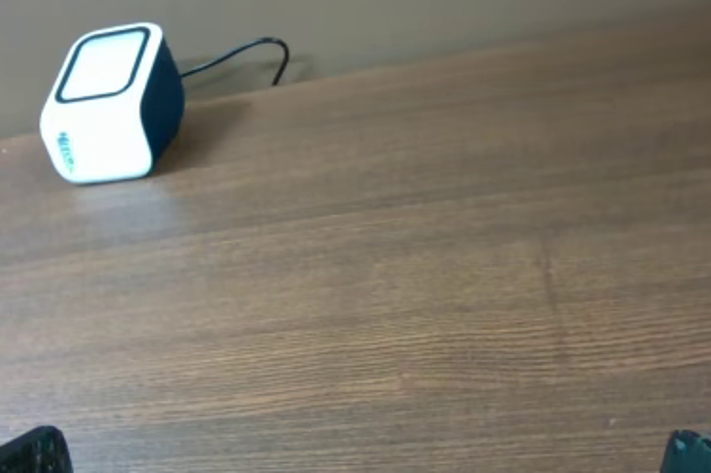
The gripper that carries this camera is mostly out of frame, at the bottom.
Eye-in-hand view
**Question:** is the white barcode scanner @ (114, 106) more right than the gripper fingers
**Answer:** No

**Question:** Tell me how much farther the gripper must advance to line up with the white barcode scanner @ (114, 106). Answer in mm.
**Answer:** 393 millimetres.

